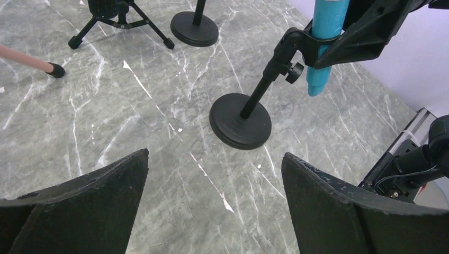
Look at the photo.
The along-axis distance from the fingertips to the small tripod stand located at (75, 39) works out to 28.1 centimeters.
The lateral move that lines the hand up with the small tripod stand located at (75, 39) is 25.2 centimeters to the left.
